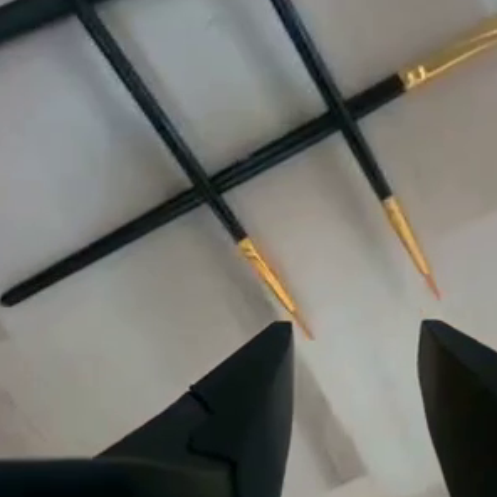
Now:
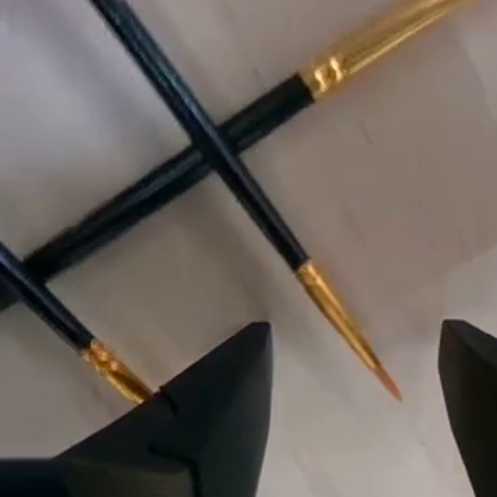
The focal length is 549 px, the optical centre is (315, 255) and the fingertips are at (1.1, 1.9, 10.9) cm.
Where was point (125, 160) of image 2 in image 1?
[277, 120]
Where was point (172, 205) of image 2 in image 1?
[308, 151]
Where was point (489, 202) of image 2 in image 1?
out of view
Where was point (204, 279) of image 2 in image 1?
[322, 202]
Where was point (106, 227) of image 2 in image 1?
[264, 161]
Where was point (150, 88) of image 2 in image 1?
[303, 73]
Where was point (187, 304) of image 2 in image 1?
[308, 219]
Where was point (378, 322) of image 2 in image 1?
[431, 242]
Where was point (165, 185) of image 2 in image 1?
[304, 137]
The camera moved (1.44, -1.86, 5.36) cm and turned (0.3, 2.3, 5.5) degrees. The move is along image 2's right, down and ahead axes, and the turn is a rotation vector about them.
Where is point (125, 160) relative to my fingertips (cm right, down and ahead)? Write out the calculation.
Same point in image 1: (277, 120)
Lens distortion: small
Without the rotation = (277, 120) rotated by (-0.3, -2.3, -5.5) degrees = (242, 128)
Shift in x = 242 - 125 = 117 px
Pixels from centre = 242 - 315 = -73 px
Depth = (focal length × move right - pixels from centre × move ahead) / shift = (549 × 1.44 - (-73) × 5.36) / 117 = (790.56 - (-391.28)) / 117 = 1181.84 / 117 = 10.1 cm
Right of the camera = (x - centre x) × depth / focal length = (125 - 315) × 10.1 / 549 = -3.5 cm
Down from the camera = (y - centre y) × depth / focal length = (160 - 255) × 10.1 / 549 = -1.7 cm
Offset = (right, down, depth) - fingertips = (-3.5, -1.7, 10.1) - (1.1, 1.9, 10.9) = (-4.6, -3.6, -0.8) cm
Between the fingers? no
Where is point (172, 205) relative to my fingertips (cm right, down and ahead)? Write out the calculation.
Same point in image 1: (308, 151)
Lens distortion: small
Without the rotation = (308, 151) rotated by (-0.3, -2.3, -5.5) degrees = (276, 156)
Shift in x = 276 - 172 = 104 px
Pixels from centre = 276 - 315 = -39 px
Depth = (focal length × move right - pixels from centre × move ahead) / shift = (549 × 1.44 - (-39) × 5.36) / 104 = (790.56 - (-209.04)) / 104 = 999.6 / 104 = 9.6 cm
Right of the camera = (x - centre x) × depth / focal length = (172 - 315) × 9.6 / 549 = -2.5 cm
Down from the camera = (y - centre y) × depth / focal length = (205 - 255) × 9.6 / 549 = -0.9 cm
Offset = (right, down, depth) - fingertips = (-2.5, -0.9, 9.6) - (1.1, 1.9, 10.9) = (-3.6, -2.8, -1.3) cm
Between the fingers? no
